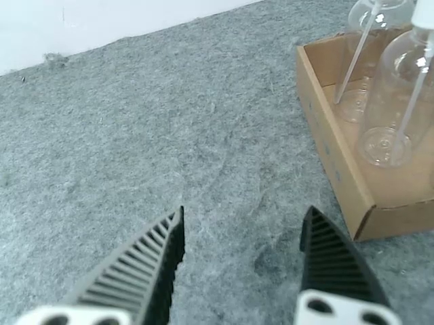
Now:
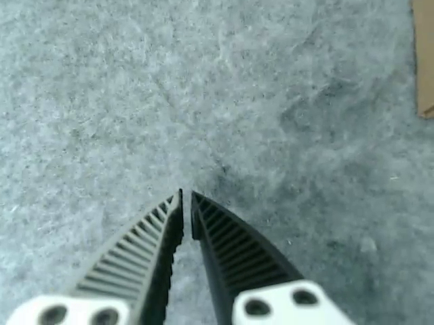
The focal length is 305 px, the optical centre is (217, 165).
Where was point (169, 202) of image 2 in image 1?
on the gripper
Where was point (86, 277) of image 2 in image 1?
on the gripper
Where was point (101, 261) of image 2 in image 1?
on the gripper
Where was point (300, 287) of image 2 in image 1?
on the gripper
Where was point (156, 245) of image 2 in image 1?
on the gripper
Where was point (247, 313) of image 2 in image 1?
on the gripper
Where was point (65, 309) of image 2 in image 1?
on the gripper
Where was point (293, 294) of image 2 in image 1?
on the gripper
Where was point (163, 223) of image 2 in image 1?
on the gripper
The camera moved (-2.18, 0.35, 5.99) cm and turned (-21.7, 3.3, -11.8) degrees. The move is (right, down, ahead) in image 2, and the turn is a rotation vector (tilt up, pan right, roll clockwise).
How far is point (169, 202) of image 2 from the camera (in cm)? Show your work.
In image 1: it moves with the camera, so can't triangulate
Depth by eye ≈ 12.6 cm
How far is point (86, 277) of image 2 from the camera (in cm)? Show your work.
In image 1: it moves with the camera, so can't triangulate
Depth by eye ≈ 8.6 cm
